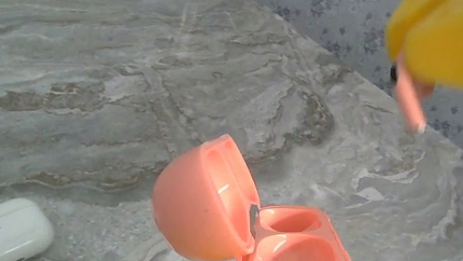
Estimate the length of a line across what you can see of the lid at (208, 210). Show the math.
True size ≈ 2.0 cm
Endpoints: (184, 153), (228, 259)
Size in pixels = √((228 − 184)² + (259 − 153)²) = 115 px
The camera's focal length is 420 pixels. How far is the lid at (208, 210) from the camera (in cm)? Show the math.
Depth = focal length × true size ÷ size in pixels = 420 × 2.0 ÷ 115 = 7.3 cm
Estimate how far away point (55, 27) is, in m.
0.465
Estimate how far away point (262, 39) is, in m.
0.628
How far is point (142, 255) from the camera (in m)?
0.322
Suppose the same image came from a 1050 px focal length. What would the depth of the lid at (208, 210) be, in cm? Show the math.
Depth = focal length × true size ÷ size in pixels = 1050 × 2.0 ÷ 115 = 18.3 cm
